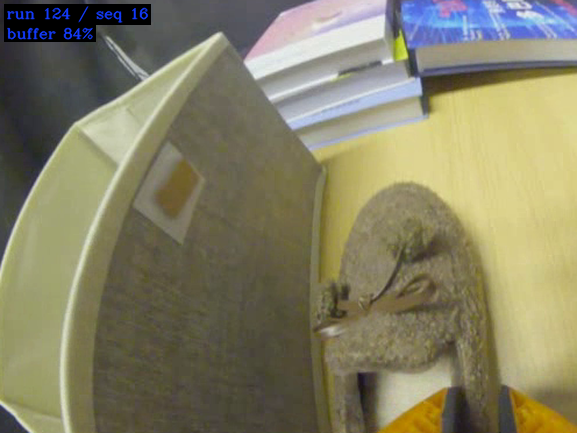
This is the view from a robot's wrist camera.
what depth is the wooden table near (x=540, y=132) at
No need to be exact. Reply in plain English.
Seen from the camera, the wooden table near (x=540, y=132) lies at a depth of 10 in.
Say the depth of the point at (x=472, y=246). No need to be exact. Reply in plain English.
Judging by eye, the point at (x=472, y=246) is 9 in from the camera.
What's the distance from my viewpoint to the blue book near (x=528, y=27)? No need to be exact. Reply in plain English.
The estimated depth of the blue book near (x=528, y=27) from the camera is 11 in.
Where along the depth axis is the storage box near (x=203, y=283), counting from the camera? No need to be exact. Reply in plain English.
Looking through the camera, the storage box near (x=203, y=283) is about 7 in away.
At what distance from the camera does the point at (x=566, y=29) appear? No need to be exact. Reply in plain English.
In this image, the depth of the point at (x=566, y=29) is roughly 10 in.
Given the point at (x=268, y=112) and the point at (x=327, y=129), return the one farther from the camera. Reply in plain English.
Of the point at (x=268, y=112) and the point at (x=327, y=129), the more distant from the viewpoint is the point at (x=327, y=129).
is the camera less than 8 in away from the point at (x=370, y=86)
Nope.
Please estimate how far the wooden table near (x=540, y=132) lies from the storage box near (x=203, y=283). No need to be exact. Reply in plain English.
distance from the wooden table near (x=540, y=132) to the storage box near (x=203, y=283) is roughly 11 in
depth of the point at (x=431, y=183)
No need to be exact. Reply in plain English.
The distance between the lens and the point at (x=431, y=183) is 11 in.
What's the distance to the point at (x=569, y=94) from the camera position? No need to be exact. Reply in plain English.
The distance between the lens and the point at (x=569, y=94) is 10 in.
